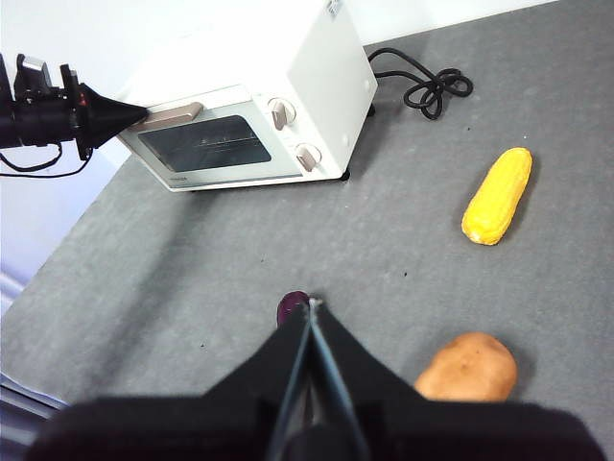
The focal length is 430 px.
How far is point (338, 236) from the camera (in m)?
0.57
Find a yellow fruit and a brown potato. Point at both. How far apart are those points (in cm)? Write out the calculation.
Yellow fruit: pixel (491, 208), depth: about 44.4 cm
Brown potato: pixel (474, 369), depth: about 34.6 cm
Offset across the image: about 14.3 cm
Depth offset = 44.4 - 34.6 = 9.8 cm
Straight-line distance = sqrt(offset across the image^2 + depth offset^2) = sqrt(14.3^2 + 9.8^2) = 17.3 cm
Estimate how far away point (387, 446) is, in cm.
5.4
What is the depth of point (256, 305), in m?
0.56
